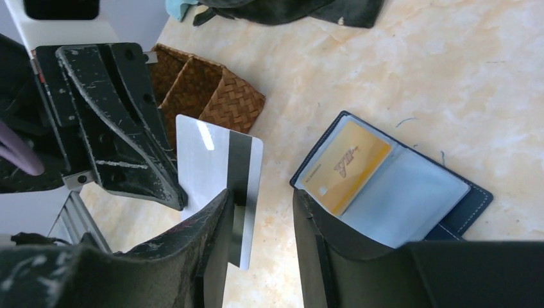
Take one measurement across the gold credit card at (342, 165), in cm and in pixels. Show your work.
True size ≈ 5.5 cm
Opposite edges: (324, 151), (365, 182)
Apparent size = √((365 - 324)² + (182 - 151)²) = 51 px
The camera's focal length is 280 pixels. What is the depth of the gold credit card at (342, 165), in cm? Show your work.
Distance from the camera = focal length × true size / apparent size = 280 × 5.5 / 51 = 30.2 cm
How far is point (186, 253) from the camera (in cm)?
6.8
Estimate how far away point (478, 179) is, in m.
0.218
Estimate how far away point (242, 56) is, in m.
0.469
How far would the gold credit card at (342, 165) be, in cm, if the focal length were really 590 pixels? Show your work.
Distance from the camera = focal length × true size / apparent size = 590 × 5.5 / 51 = 63.6 cm
